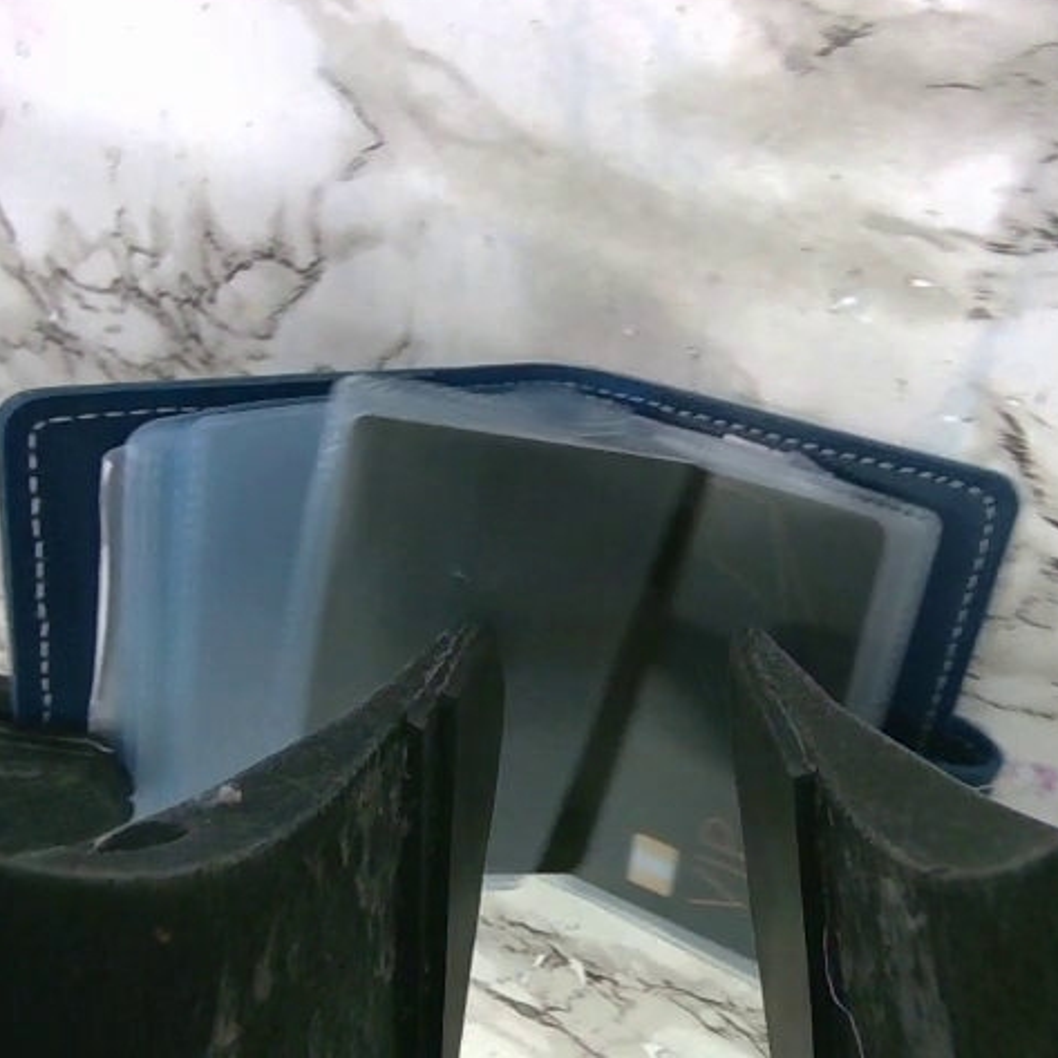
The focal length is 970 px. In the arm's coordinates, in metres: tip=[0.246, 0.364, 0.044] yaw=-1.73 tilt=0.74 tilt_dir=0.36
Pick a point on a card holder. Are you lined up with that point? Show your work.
Card holder: pixel (63, 426)
Where the gripper would land if it went straight down: (619, 642)
Offset right in the image ≈ -0.048 m
Offset up in the image ≈ 0.039 m
Image right, in the arm's axes = (cos(yaw), sin(yaw)) = (cos(-1.73), sin(-1.73)) = (-0.159, -0.987)
Image up, in the arm's axes = (-sin(yaw), cos(yaw)) = (0.987, -0.159)
Move = offset right × image right + offset up × image up = -0.048 × (-0.159, -0.987) + 0.039 × (0.987, -0.159) = (0.046, 0.041) m
Target = tip + move = (0.246, 0.364) + (0.046, 0.041) = (0.292, 0.405) m
Length of the move = √(0.046² + 0.041²) = 0.062 m
Lined up (within 0.02 m)? 0.062 ≥ 0.02, so no
